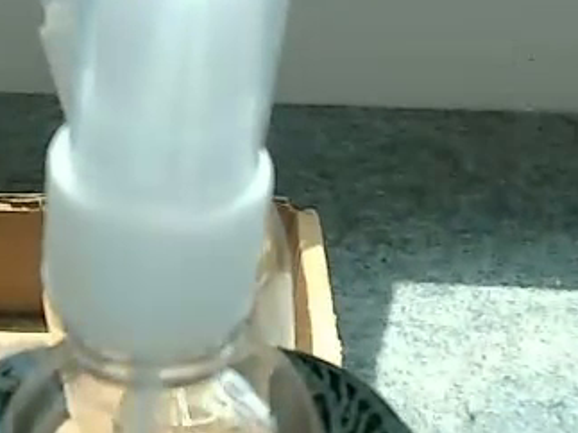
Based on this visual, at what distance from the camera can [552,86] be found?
34.7 cm

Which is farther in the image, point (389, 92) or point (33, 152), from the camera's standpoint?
point (389, 92)

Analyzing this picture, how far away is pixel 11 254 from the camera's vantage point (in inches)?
8.98

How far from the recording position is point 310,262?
0.673 feet

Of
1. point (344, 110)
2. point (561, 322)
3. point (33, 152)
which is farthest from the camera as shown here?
point (344, 110)

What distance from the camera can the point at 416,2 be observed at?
0.33 m

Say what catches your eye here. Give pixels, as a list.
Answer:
- capped clear plastic bottle (160, 263)

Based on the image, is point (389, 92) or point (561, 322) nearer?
point (561, 322)

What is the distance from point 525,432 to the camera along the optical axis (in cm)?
21.4

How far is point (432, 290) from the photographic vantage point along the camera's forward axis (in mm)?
256

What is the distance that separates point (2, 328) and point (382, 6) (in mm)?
194

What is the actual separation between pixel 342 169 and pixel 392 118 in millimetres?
46

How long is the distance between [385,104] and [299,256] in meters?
0.16

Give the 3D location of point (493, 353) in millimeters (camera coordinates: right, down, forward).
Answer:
(57, 39, 236)

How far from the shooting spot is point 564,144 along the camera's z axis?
1.091 ft

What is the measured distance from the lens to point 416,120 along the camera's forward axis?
34.2cm

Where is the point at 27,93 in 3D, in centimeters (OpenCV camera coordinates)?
(-11.6, -5.5, 34.9)

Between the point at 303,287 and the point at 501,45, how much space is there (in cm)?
18.1
